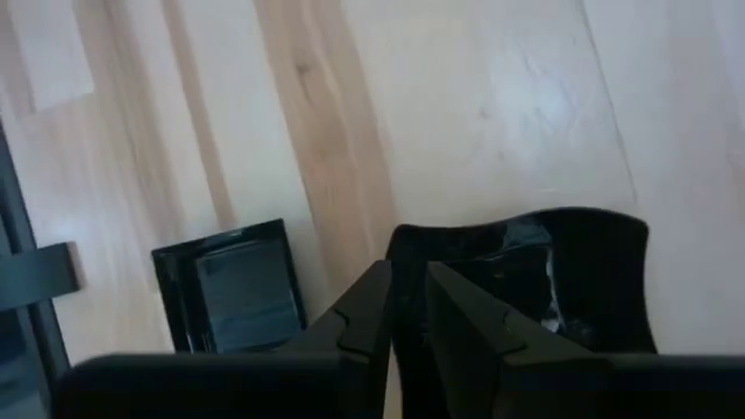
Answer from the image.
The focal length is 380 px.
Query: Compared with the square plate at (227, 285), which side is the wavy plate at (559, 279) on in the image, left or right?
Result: right
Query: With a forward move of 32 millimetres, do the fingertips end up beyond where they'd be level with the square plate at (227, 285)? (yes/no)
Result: no
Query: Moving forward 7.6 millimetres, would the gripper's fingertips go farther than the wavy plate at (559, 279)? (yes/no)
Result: no
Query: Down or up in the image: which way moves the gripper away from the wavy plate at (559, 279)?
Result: up
